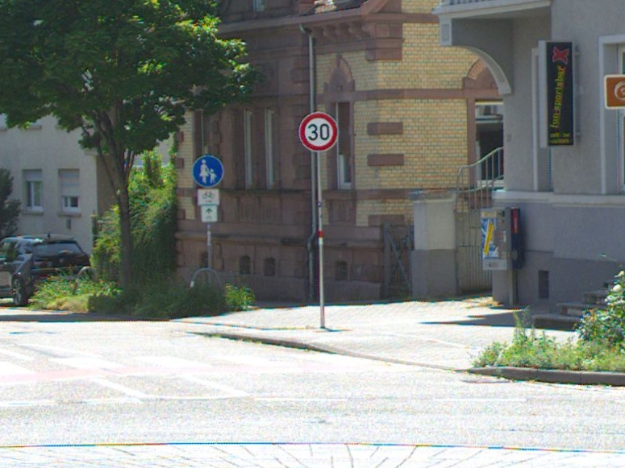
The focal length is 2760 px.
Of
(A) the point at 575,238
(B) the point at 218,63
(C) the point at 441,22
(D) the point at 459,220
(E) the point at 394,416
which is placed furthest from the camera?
(B) the point at 218,63

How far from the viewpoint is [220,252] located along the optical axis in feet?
202

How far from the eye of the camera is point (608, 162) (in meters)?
41.5

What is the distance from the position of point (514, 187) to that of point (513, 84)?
1.98m

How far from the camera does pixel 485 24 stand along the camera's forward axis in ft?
150

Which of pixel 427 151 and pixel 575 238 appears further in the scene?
pixel 427 151

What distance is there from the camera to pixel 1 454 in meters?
17.2

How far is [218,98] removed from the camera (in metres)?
55.8

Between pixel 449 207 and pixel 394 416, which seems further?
pixel 449 207

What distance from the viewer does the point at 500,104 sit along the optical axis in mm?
53043

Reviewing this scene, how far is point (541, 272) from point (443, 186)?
22.4 ft

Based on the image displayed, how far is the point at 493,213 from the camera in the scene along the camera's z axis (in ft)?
164

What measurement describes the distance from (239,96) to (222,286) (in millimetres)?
5558

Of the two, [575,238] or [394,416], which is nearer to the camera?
[394,416]

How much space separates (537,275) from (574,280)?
362cm

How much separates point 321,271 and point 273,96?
3630 mm

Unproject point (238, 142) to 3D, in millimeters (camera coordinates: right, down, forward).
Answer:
(-1585, -1957, 59540)

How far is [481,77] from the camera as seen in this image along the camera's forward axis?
52.9 meters

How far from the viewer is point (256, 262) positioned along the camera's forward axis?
59.0 metres

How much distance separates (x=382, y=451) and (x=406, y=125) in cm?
3467

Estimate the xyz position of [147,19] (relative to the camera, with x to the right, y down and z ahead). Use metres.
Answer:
(-3.26, -4.22, 54.89)

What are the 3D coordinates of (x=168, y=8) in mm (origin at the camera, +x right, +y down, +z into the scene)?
(-2822, -4390, 54430)

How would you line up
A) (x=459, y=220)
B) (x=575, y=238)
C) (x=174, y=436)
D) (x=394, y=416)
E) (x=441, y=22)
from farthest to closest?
(x=441, y=22), (x=459, y=220), (x=575, y=238), (x=394, y=416), (x=174, y=436)
